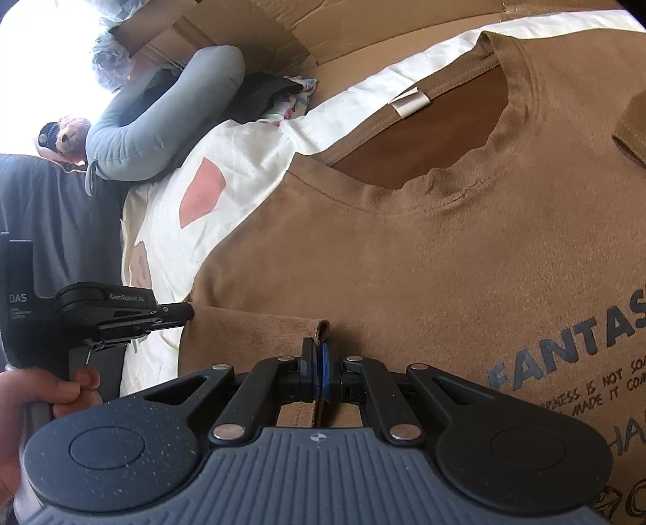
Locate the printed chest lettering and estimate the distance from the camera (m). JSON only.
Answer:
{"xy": [565, 339], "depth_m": 0.091}

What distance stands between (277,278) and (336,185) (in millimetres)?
78

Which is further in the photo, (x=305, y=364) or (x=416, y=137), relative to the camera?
(x=416, y=137)

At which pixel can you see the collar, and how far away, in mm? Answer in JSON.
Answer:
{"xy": [424, 133], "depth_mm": 172}

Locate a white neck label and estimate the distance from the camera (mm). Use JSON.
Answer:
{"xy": [410, 103], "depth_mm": 182}

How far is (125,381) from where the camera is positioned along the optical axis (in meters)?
0.397

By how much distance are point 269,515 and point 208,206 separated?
292 mm

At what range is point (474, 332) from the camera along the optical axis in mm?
120

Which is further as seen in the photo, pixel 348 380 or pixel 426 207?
pixel 426 207

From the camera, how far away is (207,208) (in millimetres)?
286

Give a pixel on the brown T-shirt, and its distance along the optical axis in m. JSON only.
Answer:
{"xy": [424, 258], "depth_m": 0.149}

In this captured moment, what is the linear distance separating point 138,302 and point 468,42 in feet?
1.103

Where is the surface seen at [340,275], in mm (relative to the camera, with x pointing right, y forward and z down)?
(11, 183, -1)

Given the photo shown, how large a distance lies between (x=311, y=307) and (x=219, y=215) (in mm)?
155

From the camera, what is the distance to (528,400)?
9.4 centimetres

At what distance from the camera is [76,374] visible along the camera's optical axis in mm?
154

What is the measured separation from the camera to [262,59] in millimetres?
389

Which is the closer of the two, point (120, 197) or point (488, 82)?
point (488, 82)

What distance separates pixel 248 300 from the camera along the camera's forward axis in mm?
230

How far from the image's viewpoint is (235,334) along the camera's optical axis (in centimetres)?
22.0

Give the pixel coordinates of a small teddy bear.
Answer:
(70, 133)

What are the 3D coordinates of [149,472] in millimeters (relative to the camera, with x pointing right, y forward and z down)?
(-32, 41, 36)

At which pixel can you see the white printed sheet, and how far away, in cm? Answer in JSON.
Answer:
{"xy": [258, 170], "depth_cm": 27.7}
